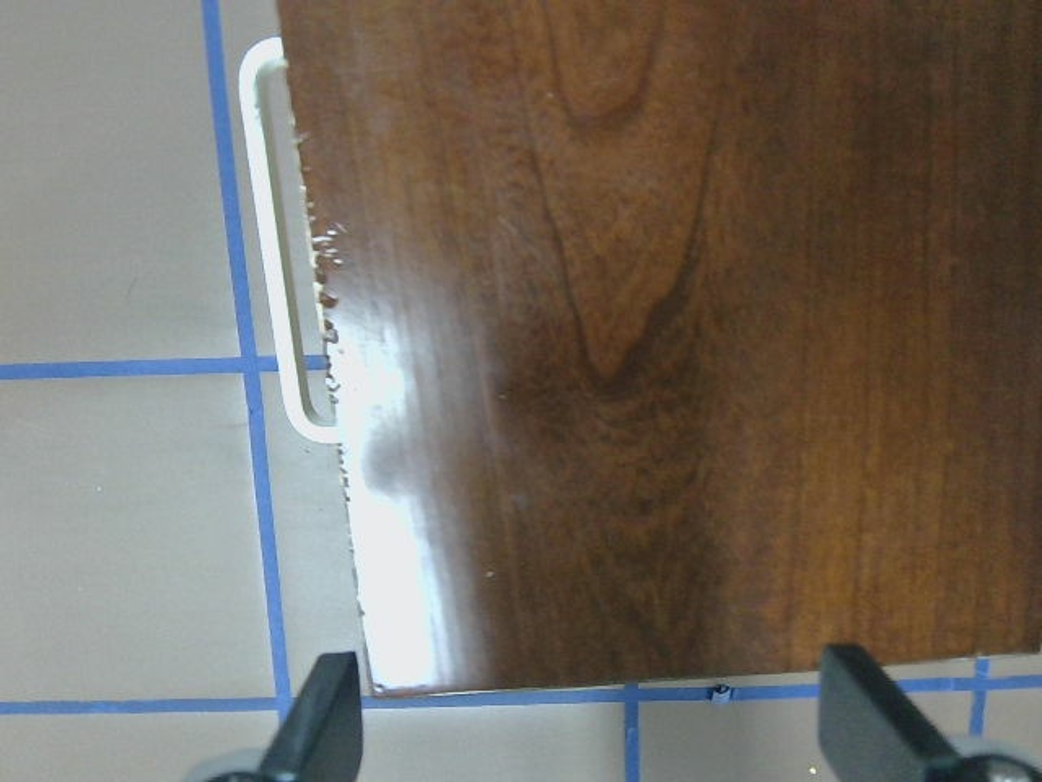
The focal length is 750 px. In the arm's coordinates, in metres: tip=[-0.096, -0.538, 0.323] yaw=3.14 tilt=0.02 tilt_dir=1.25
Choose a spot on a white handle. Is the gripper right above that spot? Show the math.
White handle: at (262, 61)
Spot straight below the gripper: (563, 507)
Error right in the image ≈ -0.116 m
Error up in the image ≈ 0.173 m
Image right, in the arm's axes = (cos(yaw), sin(yaw)) = (cos(3.14), sin(3.14)) = (-1.000, 0.002)
Image up, in the arm's axes = (-sin(yaw), cos(yaw)) = (-0.002, -1.000)
Move = error right × image right + error up × image up = -0.116 × (-1.000, 0.002) + 0.173 × (-0.002, -1.000) = (0.116, -0.173) m
Goal = tip + move = (-0.096, -0.538) + (0.116, -0.173) = (0.020, -0.711) m
Distance to move = √(0.116² + (-0.173)²) = 0.208 m
Lined up (within 0.02 m)? 0.208 ≥ 0.02, so no
